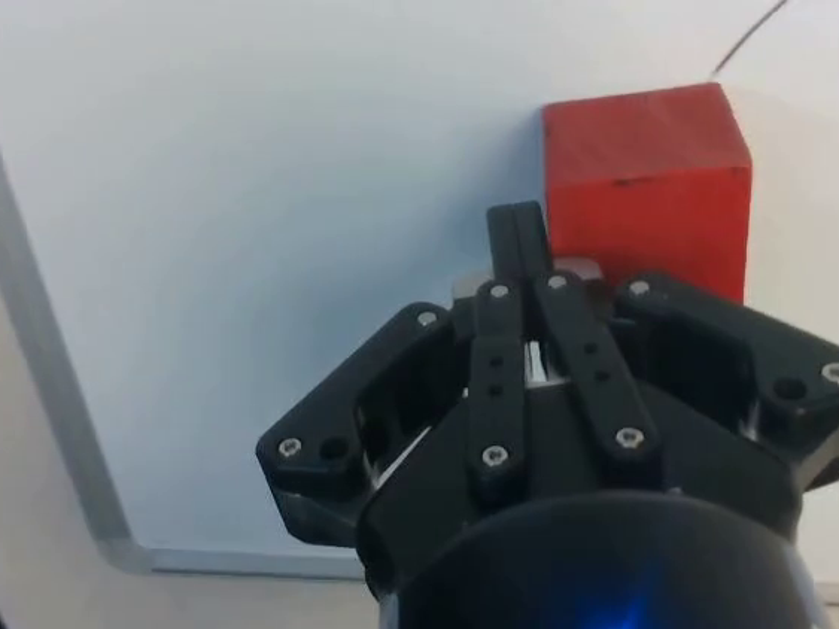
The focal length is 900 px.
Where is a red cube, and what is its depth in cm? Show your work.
Position in the image: (648, 170)
Endpoints: (547, 199), (750, 191)
Size in pixels = √((750 - 547)² + (199 - 191)²) = 203 px
True size ≈ 4.6 cm
Distance = focal length × true size / size in pixels = 900 × 4.6 / 203 = 20.4 cm
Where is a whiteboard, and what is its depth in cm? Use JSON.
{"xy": [227, 172], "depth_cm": 29.5}
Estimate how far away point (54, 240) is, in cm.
31.7
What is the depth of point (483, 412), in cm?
15.5
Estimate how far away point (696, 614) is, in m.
0.11
